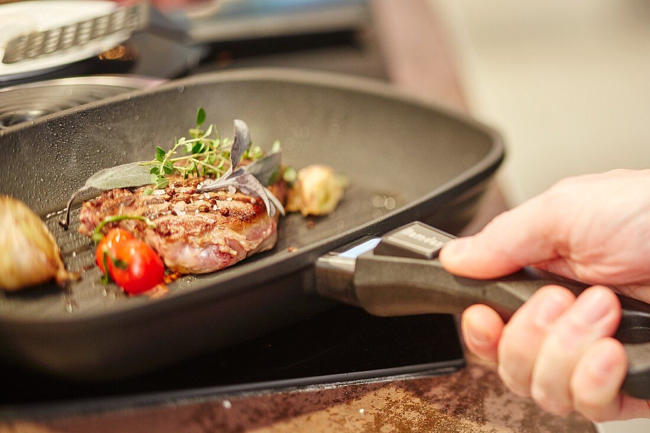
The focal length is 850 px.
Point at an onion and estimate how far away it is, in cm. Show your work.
Location: (315, 191)
Endpoints: (286, 209), (338, 176)
Span in pixels = sqrt((338 - 286)^2 + (209 - 176)^2) = 62 px
True span: about 4.0 cm
Distance = focal length * true span / span in pixels = 850 * 4.0 / 62 = 54.8 cm
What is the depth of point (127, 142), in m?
0.456
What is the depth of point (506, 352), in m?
0.391
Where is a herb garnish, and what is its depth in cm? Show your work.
Location: (198, 165)
Endpoints: (73, 194), (280, 159)
Span in pixels = sqrt((280 - 73)^2 + (194 - 159)^2) = 210 px
True span: about 11.6 cm
Distance = focal length * true span / span in pixels = 850 * 11.6 / 210 = 47.0 cm
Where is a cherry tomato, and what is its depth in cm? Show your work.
Location: (136, 266)
Endpoints: (115, 251), (160, 283)
Span in pixels = sqrt((160 - 115)^2 + (283 - 251)^2) = 55 px
True span: about 2.8 cm
Distance = focal length * true span / span in pixels = 850 * 2.8 / 55 = 43.3 cm
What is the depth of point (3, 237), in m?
0.406
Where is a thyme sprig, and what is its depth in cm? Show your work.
Location: (197, 155)
Endpoints: (140, 163), (259, 147)
Span in pixels = sqrt((259 - 140)^2 + (163 - 147)^2) = 120 px
True span: about 6.7 cm
Distance = focal length * true span / span in pixels = 850 * 6.7 / 120 = 47.5 cm
